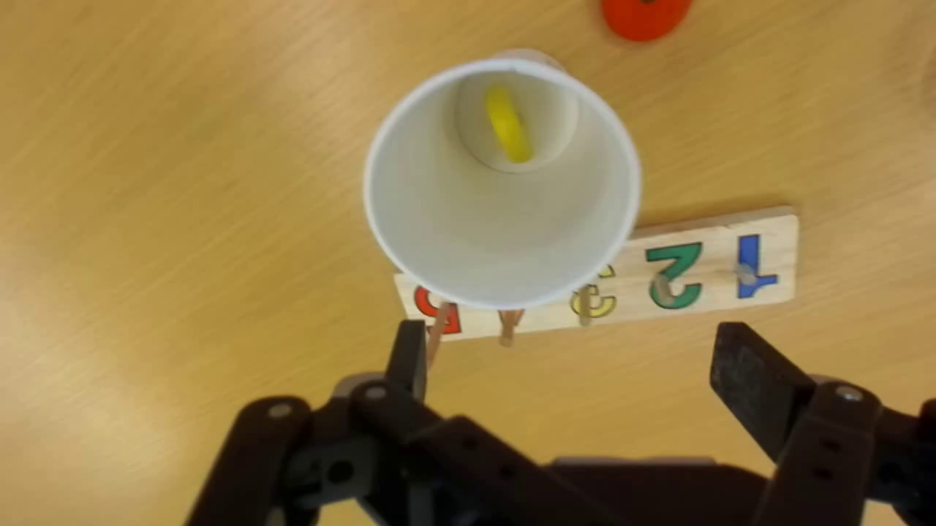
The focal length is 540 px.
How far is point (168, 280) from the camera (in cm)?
36.1
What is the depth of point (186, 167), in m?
0.31
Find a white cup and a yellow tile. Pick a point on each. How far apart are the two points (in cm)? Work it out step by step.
White cup: pixel (504, 227), depth ≈ 22.9 cm
Yellow tile: pixel (507, 120), depth ≈ 24.5 cm
Gap in the image plane ≈ 5.0 cm
Depth gap = 24.5 - 22.9 = 1.6 cm
Total distance = √(gap in the image plane² + depth gap²) = √(5.0² + 1.6²) = 5.2 cm
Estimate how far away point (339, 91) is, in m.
0.28
